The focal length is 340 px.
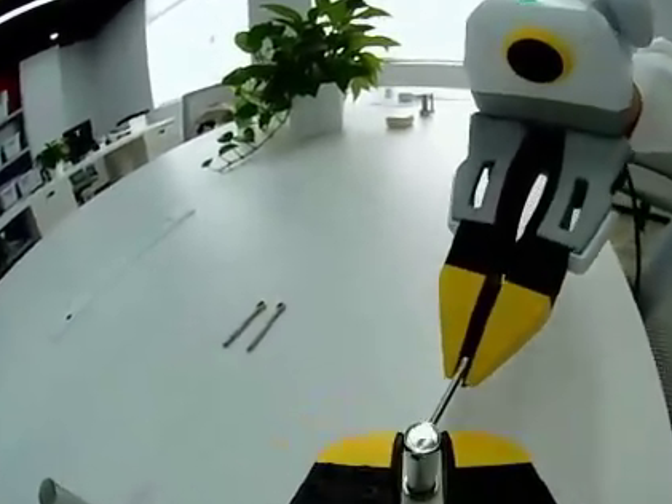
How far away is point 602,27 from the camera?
0.074 meters

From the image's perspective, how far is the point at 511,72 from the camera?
4.34 inches

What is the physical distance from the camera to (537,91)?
111 mm

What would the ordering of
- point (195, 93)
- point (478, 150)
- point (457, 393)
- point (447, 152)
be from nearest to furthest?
point (478, 150)
point (457, 393)
point (447, 152)
point (195, 93)

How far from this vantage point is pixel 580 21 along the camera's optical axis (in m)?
0.077

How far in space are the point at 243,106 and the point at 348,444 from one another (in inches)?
28.85

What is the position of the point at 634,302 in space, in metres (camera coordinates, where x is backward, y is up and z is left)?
(-0.204, -0.038, -0.253)

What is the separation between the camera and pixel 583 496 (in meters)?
0.103

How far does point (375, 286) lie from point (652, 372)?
232 millimetres

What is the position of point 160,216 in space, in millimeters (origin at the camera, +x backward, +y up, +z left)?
(-518, 65, 302)

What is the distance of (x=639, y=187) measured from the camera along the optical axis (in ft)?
3.185

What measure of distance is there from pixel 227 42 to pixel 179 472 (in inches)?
135.04

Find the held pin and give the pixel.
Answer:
(423, 460)

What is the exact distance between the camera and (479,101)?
14.1 centimetres

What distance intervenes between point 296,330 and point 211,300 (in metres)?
0.101

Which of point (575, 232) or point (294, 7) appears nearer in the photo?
point (575, 232)

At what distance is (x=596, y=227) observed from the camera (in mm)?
106

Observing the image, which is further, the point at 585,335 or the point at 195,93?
the point at 195,93
